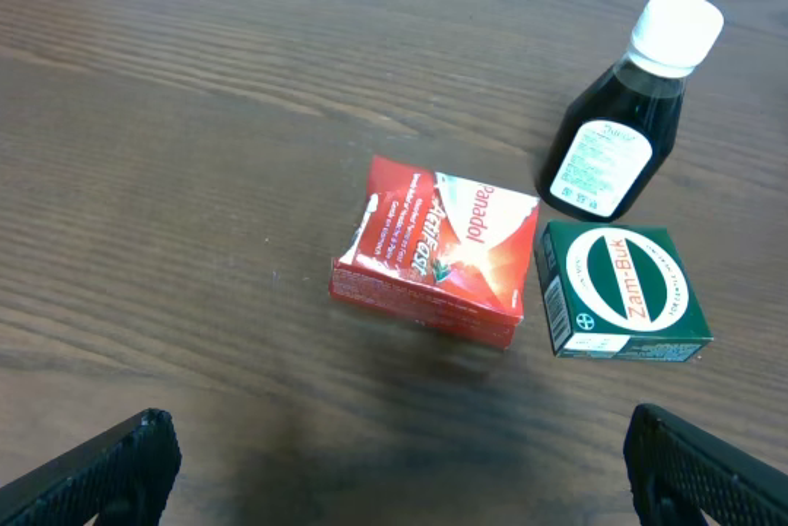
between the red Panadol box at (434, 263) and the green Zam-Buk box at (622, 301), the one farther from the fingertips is the green Zam-Buk box.
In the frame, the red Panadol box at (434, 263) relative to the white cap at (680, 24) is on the left.
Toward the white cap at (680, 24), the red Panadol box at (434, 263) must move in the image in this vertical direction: up.
